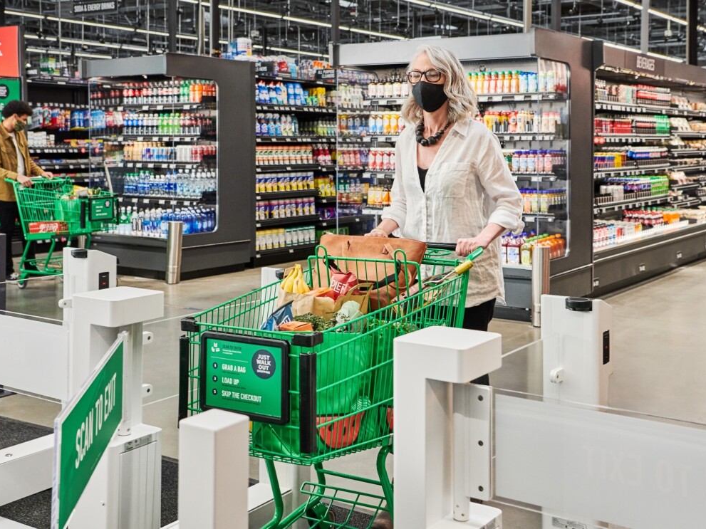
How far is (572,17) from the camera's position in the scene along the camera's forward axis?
25.4 m

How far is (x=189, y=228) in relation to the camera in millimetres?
9369

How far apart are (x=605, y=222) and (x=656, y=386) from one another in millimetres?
4276

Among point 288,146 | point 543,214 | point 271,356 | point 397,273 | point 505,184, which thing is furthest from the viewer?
point 288,146

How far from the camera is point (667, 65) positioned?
33.3 feet

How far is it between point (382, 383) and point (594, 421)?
765 mm

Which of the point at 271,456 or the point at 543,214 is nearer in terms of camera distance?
the point at 271,456

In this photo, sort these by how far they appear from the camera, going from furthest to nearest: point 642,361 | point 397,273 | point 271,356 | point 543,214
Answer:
1. point 543,214
2. point 642,361
3. point 397,273
4. point 271,356

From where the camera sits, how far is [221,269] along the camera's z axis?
9.71 metres

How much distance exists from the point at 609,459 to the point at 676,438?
0.13 m

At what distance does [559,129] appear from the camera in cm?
749

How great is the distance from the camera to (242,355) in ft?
6.54

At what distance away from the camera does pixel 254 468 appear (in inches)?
153

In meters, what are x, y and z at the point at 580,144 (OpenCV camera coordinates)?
(2.05, -1.07, 7.80)

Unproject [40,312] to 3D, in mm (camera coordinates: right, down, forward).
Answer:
(-1035, 158, 2884)

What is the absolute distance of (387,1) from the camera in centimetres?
2311

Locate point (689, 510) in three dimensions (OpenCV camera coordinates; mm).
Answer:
(569, 416, 1466)

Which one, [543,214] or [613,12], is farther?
[613,12]

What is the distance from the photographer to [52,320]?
2.37 metres

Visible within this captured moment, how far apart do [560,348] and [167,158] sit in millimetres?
7763

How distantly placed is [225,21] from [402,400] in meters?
24.4

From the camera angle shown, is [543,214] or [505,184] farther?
[543,214]

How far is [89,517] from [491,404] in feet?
3.57
